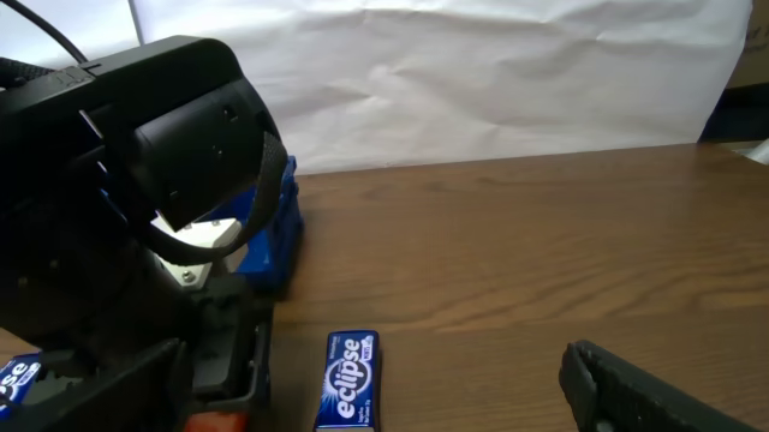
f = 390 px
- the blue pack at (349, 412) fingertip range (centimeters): 17.0
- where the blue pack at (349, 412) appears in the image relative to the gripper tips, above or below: below
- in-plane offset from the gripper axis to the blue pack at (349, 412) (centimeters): 2.2 left, 14.6 down
